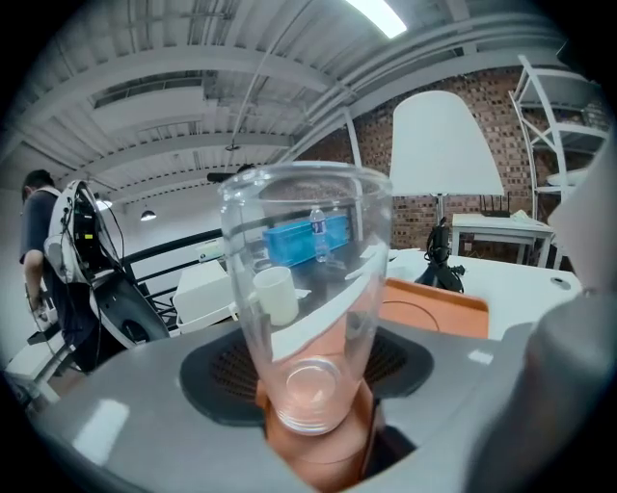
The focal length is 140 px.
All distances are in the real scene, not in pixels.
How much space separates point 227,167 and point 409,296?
530.1 centimetres

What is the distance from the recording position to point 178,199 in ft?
12.801

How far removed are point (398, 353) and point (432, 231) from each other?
0.280 metres

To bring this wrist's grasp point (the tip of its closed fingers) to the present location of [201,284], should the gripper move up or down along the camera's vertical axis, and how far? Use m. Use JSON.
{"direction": "down", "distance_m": 0.036}

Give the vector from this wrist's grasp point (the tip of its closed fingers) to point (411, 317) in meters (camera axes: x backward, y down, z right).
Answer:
(-0.019, 0.024, 0.103)

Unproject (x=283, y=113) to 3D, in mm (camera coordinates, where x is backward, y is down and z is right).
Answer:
(-2218, -2568, -467)

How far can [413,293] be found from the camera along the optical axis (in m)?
0.161

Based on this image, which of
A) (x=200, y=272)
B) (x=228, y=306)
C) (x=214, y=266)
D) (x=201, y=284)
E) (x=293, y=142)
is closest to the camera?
(x=228, y=306)

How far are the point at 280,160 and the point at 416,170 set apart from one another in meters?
4.349

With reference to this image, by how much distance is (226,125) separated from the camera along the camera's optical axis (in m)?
2.187

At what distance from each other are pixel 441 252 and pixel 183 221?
19.687ft

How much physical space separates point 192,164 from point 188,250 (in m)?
2.454

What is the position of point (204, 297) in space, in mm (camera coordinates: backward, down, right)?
(-278, 116, -232)

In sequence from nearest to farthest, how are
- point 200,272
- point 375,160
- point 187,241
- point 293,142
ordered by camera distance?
point 200,272, point 187,241, point 375,160, point 293,142

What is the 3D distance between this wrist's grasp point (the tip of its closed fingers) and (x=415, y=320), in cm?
10.8

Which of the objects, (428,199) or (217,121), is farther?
(217,121)

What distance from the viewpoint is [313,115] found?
2098 millimetres

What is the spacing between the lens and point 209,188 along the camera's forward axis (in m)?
4.451

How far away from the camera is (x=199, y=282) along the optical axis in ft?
0.974

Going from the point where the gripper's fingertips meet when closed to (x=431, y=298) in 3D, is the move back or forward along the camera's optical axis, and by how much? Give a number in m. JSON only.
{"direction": "forward", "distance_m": 0.032}

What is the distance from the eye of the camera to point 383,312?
0.148m

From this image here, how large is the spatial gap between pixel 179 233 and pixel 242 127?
400.0cm

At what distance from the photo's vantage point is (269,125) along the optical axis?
2.598 meters

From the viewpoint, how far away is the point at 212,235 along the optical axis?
46.33 inches

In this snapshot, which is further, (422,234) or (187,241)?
(422,234)

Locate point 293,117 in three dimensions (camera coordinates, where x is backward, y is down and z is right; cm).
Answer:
(-244.5, -266.0, -30.2)
